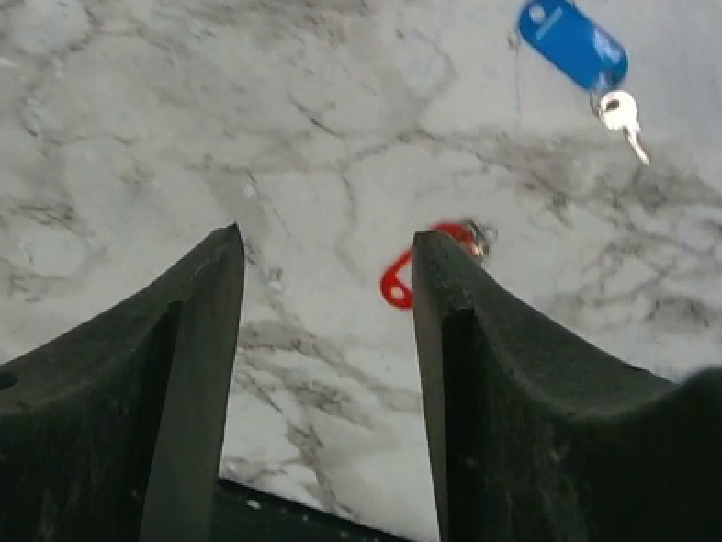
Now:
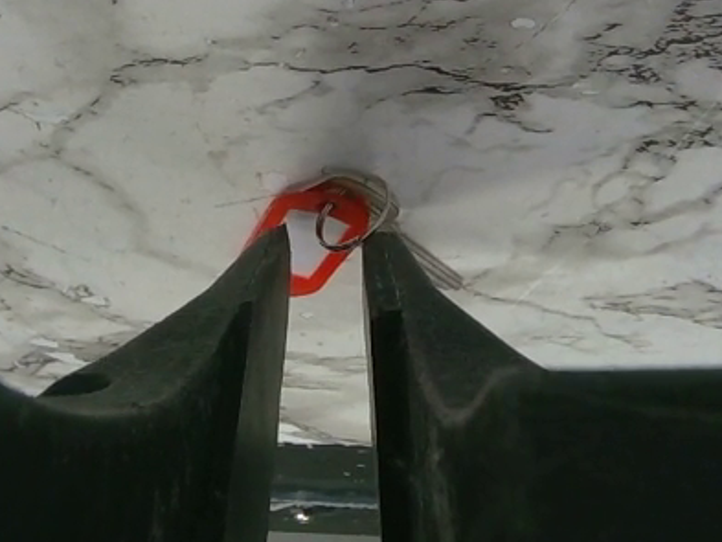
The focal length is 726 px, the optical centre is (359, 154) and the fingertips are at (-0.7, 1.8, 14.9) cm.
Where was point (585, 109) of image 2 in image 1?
[589, 217]
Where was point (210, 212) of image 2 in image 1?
[391, 232]
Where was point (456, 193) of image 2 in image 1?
[519, 254]
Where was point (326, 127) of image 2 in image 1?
[476, 193]
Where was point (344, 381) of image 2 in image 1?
[382, 419]
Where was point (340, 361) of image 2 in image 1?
[391, 392]
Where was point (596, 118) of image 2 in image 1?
[593, 224]
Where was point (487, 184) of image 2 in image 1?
[535, 253]
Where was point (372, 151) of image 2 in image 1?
[491, 215]
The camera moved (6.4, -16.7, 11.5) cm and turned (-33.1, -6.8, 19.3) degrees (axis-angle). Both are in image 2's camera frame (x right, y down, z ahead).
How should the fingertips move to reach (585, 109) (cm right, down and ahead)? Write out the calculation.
In image 1: (589, 217)
Lens distortion: small
With the camera's turn undone = (589, 217) rotated by (33.1, 6.8, -19.3) degrees = (666, -358)
Shift in y = -358 - 109 = -467 px
Pixels from centre = -358 - 154 = -512 px
Depth = (focal length · move down - pixels from centre · move ahead) / shift = (726 · (-16.7) - (-512) · 11.5) / (-467) = (-12124.2 - (-5888)) / (-467) = -6236.2 / (-467) = 13.4 cm
Right of the camera = (x - centre x) · depth / focal length = (585 - 359) · 13.4 / 726 = 4.2 cm
Down from the camera = (y - centre y) · depth / focal length = (109 - 154) · 13.4 / 726 = -0.8 cm
From the fingertips = (right, down, depth) - fingertips = (4.2, -0.8, 13.4) - (-0.7, 1.8, 14.9) = (4.9, -2.6, -1.5) cm
If I closed now, would that point be between the fingertips? no
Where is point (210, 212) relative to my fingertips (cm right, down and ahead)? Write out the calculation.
In image 1: (391, 232)
Lens distortion: small
With the camera's turn undone = (391, 232) rotated by (33.1, 6.8, -19.3) degrees = (437, -244)
Shift in y = -244 - 212 = -456 px
Pixels from centre = -244 - 154 = -398 px
Depth = (focal length · move down - pixels from centre · move ahead) / shift = (726 · (-16.7) - (-398) · 11.5) / (-456) = (-12124.2 - (-4577)) / (-456) = -7547.2 / (-456) = 16.6 cm
Right of the camera = (x - centre x) · depth / focal length = (210 - 359) · 16.6 / 726 = -3.4 cm
Down from the camera = (y - centre y) · depth / focal length = (212 - 154) · 16.6 / 726 = 1.3 cm
From the fingertips = (right, down, depth) - fingertips = (-3.4, 1.3, 16.6) - (-0.7, 1.8, 14.9) = (-2.7, -0.5, 1.7) cm
If I closed now, would that point be between the fingertips? maybe
